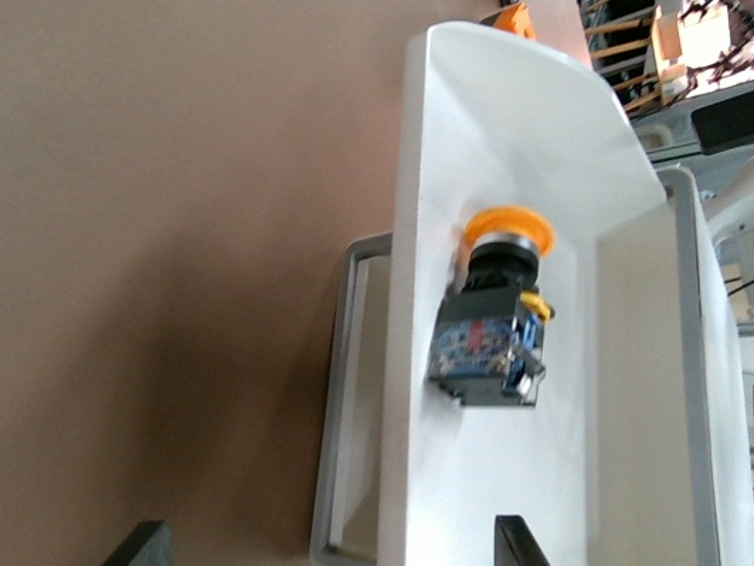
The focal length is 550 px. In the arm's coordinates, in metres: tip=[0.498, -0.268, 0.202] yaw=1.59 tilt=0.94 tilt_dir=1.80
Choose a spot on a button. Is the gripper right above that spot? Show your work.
Button: at (492, 317)
Where the gripper would land: (35, 465)
Error right in the image ≈ 0.069 m
Error up in the image ≈ 0.067 m
Image right, in the arm's axes = (cos(yaw), sin(yaw)) = (cos(1.59), sin(1.59)) = (-0.019, 1.000)
Image up, in the arm's axes = (-sin(yaw), cos(yaw)) = (-1.000, -0.019)
Move = error right × image right + error up × image up = 0.069 × (-0.019, 1.000) + 0.067 × (-1.000, -0.019) = (-0.068, 0.068) m
Target = tip + move = (0.498, -0.268) + (-0.068, 0.068) = (0.430, -0.200) m
Distance to move = √((-0.068)² + 0.068²) = 0.096 m
Lined up (within 0.02 m)? 0.096 ≥ 0.02, so no
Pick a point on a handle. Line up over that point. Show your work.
Handle: at (345, 403)
Where the gripper would land: (35, 465)
Error right in the image ≈ 0.238 m
Error up in the image ≈ 0.018 m
Image right, in the arm's axes = (cos(yaw), sin(yaw)) = (cos(1.59), sin(1.59)) = (-0.019, 1.000)
Image up, in the arm's axes = (-sin(yaw), cos(yaw)) = (-1.000, -0.019)
Move = error right × image right + error up × image up = 0.238 × (-0.019, 1.000) + 0.018 × (-1.000, -0.019) = (-0.023, 0.238) m
Target = tip + move = (0.498, -0.268) + (-0.023, 0.238) = (0.475, -0.030) m
Distance to move = √((-0.023)² + 0.238²) = 0.239 m
Lined up before the move (within 0.02 m)? 0.239 ≥ 0.02, so no
